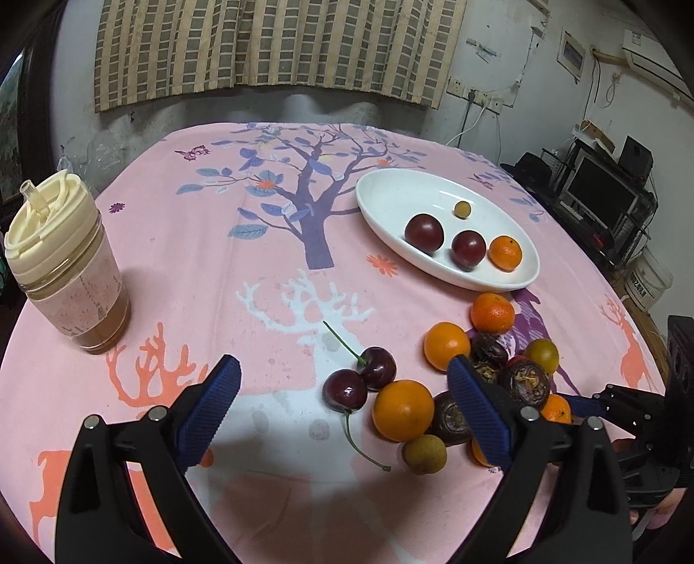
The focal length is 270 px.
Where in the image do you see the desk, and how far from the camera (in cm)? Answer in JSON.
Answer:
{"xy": [195, 243], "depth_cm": 23.5}

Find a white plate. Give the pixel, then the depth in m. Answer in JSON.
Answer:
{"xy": [391, 195], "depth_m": 0.355}

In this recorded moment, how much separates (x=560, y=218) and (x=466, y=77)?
2.503ft

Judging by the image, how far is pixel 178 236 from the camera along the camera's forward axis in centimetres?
23.7

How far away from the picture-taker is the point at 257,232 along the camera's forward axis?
0.263 meters

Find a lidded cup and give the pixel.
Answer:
(65, 265)

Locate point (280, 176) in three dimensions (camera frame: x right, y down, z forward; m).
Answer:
(-0.092, -0.159, 0.360)

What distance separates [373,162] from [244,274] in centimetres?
34.4

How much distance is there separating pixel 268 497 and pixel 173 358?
0.111 meters

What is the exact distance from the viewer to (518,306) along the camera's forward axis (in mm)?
254

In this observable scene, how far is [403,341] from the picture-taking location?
0.203 metres

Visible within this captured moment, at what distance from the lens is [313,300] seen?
0.710 ft

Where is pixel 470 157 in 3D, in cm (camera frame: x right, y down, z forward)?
(36.9, -37.2, 64.9)

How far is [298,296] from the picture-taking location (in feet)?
0.710

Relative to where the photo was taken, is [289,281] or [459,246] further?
[459,246]

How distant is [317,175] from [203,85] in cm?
69.2

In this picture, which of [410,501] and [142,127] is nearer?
[410,501]

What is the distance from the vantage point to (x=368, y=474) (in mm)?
130

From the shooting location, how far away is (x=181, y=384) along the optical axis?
144 millimetres

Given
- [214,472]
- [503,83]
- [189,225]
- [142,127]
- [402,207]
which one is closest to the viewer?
[214,472]
